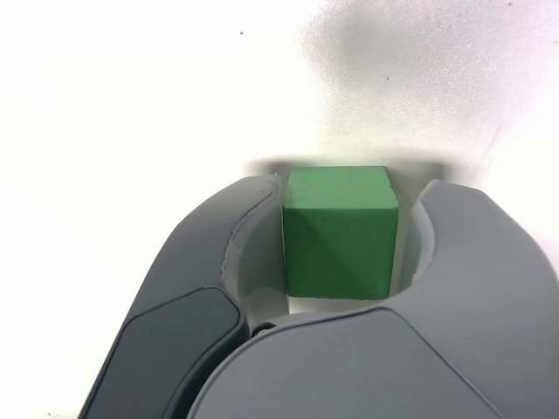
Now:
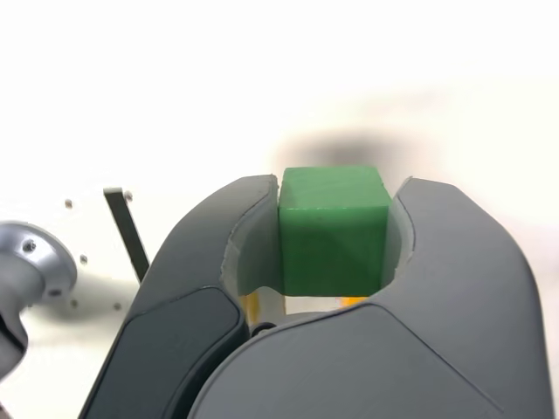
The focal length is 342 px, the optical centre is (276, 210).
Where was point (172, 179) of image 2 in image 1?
out of view
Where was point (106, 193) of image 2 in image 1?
out of view
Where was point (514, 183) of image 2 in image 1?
out of view
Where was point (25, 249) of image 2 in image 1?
out of view
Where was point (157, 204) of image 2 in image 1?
out of view
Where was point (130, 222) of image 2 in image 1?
out of view
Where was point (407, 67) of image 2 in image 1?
out of view
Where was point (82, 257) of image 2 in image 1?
out of view
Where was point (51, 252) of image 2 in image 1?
out of view
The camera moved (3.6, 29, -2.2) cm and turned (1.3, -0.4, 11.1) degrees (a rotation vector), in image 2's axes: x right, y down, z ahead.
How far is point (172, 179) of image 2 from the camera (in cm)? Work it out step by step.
Match in image 1: out of view, so can't triangulate
Depth ≈ 32.2 cm
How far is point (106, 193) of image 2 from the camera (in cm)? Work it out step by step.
Match in image 1: out of view, so can't triangulate
Depth ≈ 33.2 cm
